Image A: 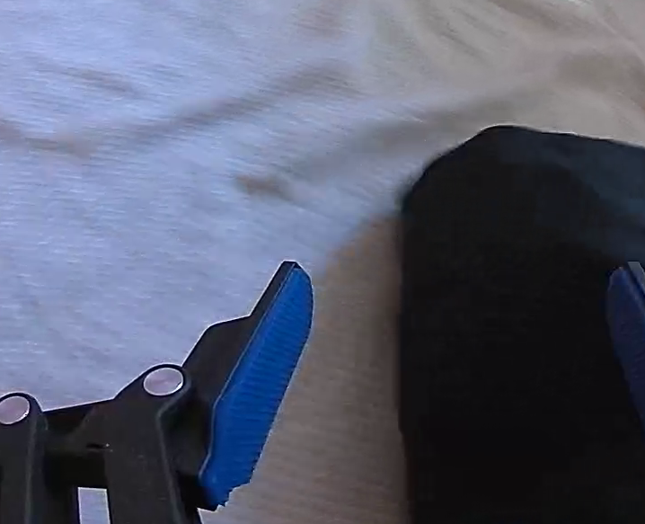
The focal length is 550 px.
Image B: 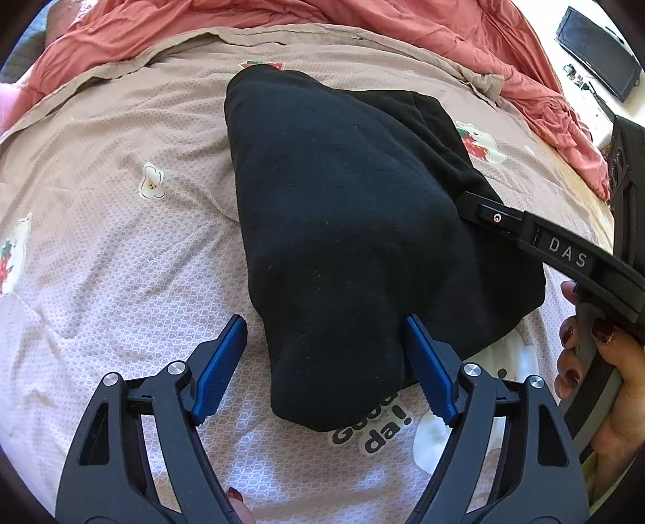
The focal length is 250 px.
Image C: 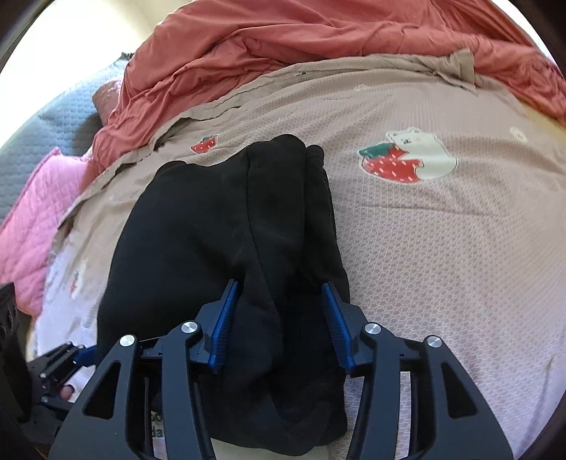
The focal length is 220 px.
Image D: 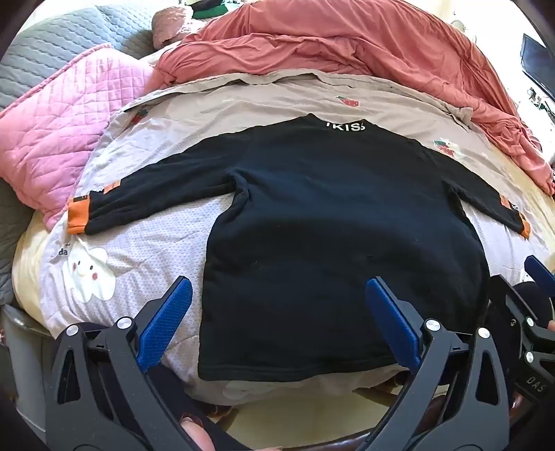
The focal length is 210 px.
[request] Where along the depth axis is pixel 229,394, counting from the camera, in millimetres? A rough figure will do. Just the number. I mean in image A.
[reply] 84
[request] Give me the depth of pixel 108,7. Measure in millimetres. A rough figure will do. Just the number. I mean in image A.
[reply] 200
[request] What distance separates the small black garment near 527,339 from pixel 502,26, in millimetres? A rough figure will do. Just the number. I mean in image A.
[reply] 202
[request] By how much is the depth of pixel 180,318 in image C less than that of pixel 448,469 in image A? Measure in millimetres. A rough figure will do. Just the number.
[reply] 43
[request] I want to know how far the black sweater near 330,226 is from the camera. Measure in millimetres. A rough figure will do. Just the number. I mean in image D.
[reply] 251
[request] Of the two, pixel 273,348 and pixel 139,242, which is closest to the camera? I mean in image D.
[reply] pixel 273,348
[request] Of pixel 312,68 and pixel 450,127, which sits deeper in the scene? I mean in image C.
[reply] pixel 312,68
